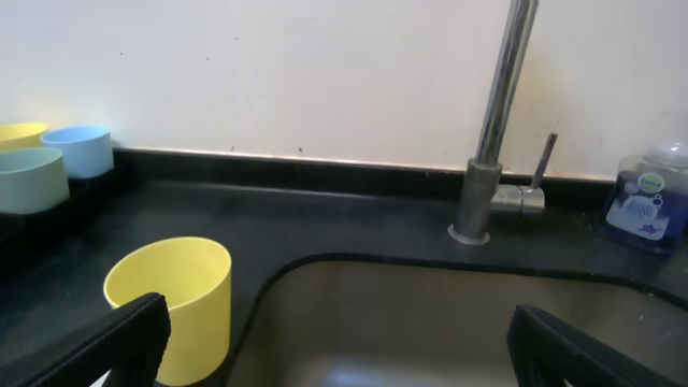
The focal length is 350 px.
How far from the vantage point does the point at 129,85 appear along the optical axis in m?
0.506

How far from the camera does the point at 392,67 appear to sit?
1.515 ft

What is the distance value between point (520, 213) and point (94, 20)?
606 millimetres

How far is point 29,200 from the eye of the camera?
1.229ft

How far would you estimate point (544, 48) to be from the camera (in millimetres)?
436

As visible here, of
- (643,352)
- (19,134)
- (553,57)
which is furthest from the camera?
(19,134)

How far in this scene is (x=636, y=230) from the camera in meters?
0.418

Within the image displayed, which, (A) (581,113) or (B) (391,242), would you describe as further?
(A) (581,113)

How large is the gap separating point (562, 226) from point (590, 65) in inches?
8.14

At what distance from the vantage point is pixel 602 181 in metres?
0.488

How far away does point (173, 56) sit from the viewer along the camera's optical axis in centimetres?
48.2

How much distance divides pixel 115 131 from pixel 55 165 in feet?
0.524

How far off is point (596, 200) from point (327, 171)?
14.98 inches

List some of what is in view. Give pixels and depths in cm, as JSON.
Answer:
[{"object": "blue soap bottle", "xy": [650, 204], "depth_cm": 40.1}, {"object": "faucet", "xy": [495, 129], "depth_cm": 36.3}]

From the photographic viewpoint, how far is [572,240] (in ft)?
1.401

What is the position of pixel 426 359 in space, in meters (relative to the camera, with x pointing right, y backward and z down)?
(0.086, -0.360, 0.167)

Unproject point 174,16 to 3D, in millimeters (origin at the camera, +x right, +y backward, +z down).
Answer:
(-220, -460, -237)

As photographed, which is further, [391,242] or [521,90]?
[521,90]
